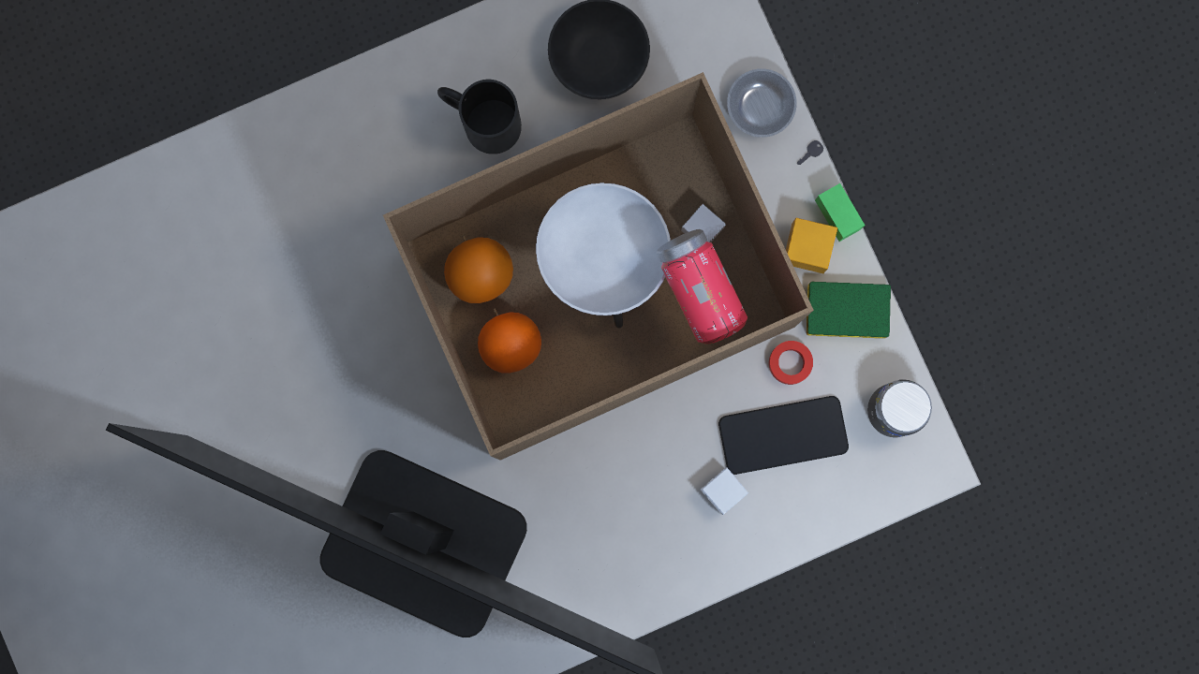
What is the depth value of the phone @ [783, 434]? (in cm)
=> 243 cm
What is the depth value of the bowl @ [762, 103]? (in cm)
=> 246 cm
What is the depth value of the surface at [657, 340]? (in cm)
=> 244 cm
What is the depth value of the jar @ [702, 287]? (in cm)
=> 224 cm
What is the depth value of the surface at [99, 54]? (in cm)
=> 331 cm
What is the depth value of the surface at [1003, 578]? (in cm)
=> 324 cm
